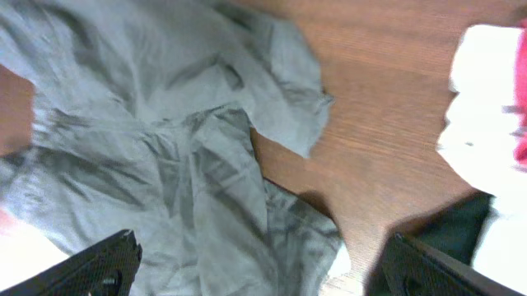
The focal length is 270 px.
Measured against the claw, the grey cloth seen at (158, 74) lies left.
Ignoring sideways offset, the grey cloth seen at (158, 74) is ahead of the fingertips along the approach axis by 0.265 m.
